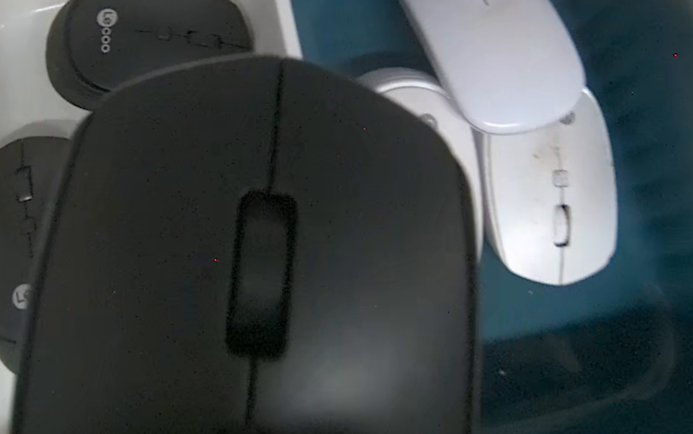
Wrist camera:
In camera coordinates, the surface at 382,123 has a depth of 74 mm.
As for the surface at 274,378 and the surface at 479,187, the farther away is the surface at 479,187.
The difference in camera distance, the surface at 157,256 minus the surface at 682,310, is -235 mm.
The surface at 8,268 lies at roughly 219 mm from the camera.
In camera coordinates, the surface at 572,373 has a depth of 296 mm.
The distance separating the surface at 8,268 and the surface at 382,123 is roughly 206 mm.
